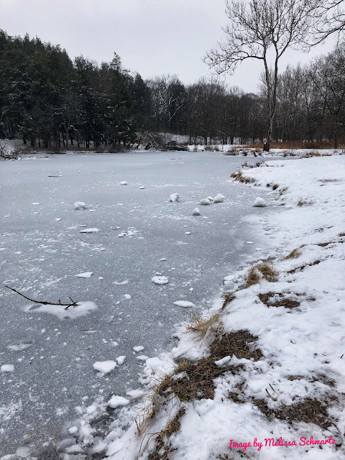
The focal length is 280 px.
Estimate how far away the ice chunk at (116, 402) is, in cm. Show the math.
Edge pixels: (107, 402), (129, 402)
Real size ≈ 11.8 cm
Size in pixels = 129 - 107 = 22 px
Depth = focal length · real size / size in pixels = 280 · 11.8 / 22 = 150.2 cm
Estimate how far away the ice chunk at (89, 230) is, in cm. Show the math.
Edge pixels: (79, 231), (99, 230)
Real size ≈ 30.7 cm
Size in pixels = √((99 - 79)² + (231 - 230)²) = 20 px
Depth = focal length · real size / size in pixels = 280 · 30.7 / 20 = 429.8 cm
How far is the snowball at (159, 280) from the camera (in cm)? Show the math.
Edge pixels: (151, 280), (168, 280)
Real size ≈ 17.7 cm
Size in pixels = 168 - 151 = 17 px
Depth = focal length · real size / size in pixels = 280 · 17.7 / 17 = 291.5 cm
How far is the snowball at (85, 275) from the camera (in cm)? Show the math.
Edge pixels: (75, 276), (92, 274)
Real size ≈ 18.1 cm
Size in pixels = √((92 - 75)² + (276 - 274)²) = 17 px
Depth = focal length · real size / size in pixels = 280 · 18.1 / 17 = 298.1 cm
